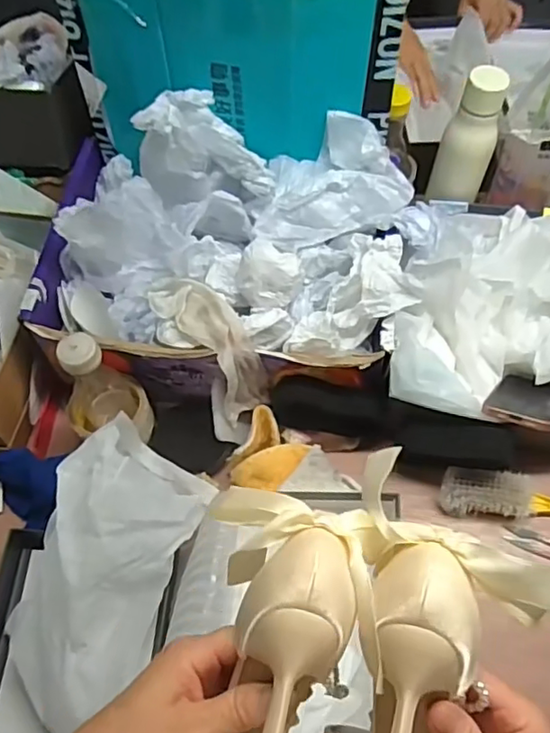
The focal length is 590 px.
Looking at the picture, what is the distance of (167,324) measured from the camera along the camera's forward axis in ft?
2.110

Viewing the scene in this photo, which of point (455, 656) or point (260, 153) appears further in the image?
point (260, 153)

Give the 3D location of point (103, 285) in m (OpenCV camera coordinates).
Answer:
(-0.210, -0.095, 0.748)

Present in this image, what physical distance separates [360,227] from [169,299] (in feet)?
0.771

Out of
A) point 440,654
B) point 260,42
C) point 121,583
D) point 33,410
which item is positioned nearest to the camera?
point 440,654

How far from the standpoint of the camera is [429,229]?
689 mm

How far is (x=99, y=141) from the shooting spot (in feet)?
2.663

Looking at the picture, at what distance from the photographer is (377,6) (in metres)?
0.624

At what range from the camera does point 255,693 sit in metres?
0.297

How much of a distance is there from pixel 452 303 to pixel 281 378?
206 mm

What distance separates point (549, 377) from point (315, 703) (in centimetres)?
43.9

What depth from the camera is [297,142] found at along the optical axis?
736 mm

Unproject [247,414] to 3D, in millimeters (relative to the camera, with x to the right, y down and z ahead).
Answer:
(-31, 59, 697)

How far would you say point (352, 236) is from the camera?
0.694 meters

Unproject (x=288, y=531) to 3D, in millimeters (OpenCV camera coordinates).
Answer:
(8, 93, 325)

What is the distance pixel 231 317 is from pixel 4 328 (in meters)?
0.262

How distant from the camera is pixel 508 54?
113.4 centimetres

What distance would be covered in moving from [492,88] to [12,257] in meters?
0.625

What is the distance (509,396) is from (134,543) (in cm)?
47.4

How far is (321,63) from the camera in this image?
66.9cm

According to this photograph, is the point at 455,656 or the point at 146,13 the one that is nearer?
the point at 455,656

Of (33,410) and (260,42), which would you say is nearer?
(260,42)

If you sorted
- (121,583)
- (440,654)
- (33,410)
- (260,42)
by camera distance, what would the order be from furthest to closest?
(33,410) → (260,42) → (121,583) → (440,654)
